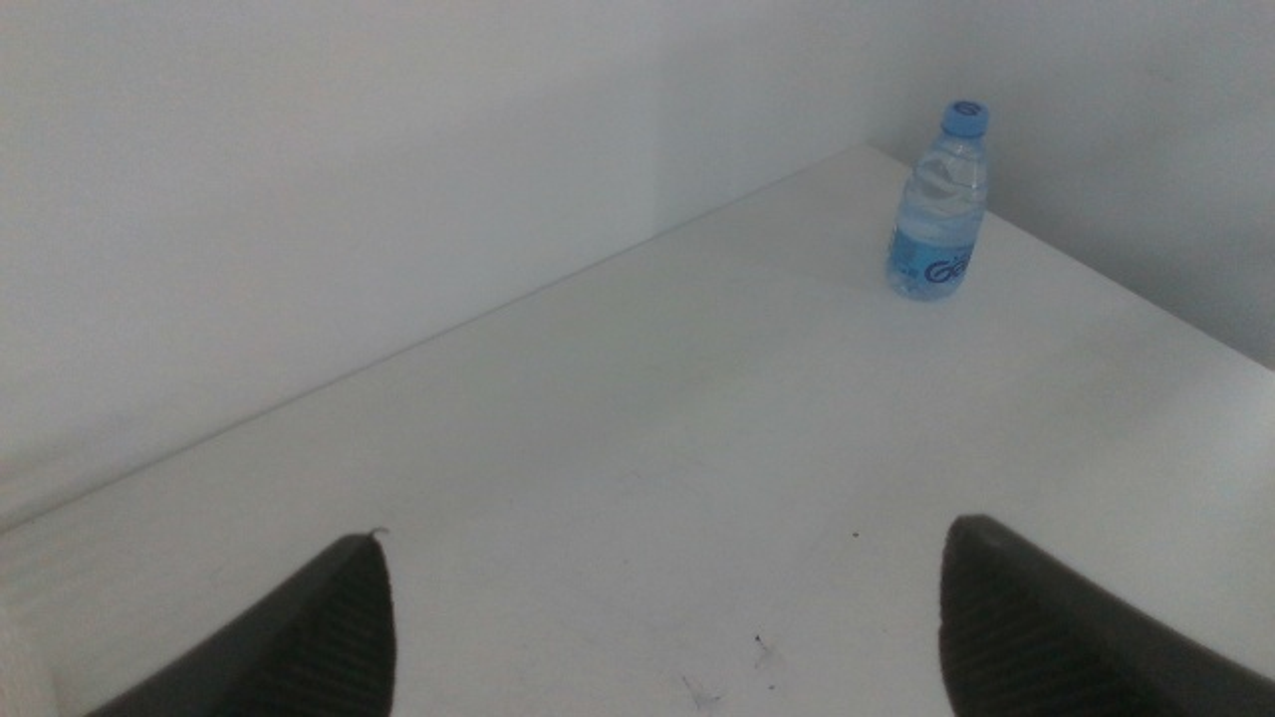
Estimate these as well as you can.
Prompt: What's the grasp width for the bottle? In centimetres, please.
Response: It measures about 6.2 cm.

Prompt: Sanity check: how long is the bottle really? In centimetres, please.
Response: Probably 16.5 cm.

